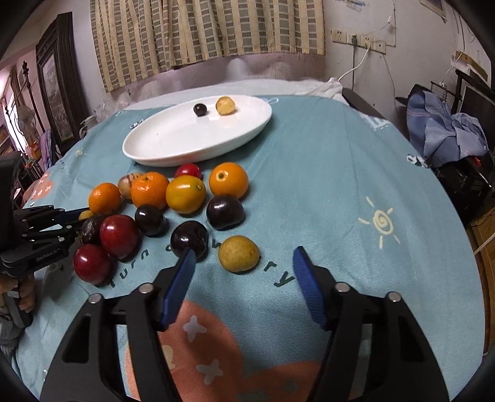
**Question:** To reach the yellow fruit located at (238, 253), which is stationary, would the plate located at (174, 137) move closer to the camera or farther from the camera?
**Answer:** closer

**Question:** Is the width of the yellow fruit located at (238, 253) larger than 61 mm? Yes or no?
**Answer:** no

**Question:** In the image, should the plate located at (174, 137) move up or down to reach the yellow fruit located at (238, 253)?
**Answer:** down

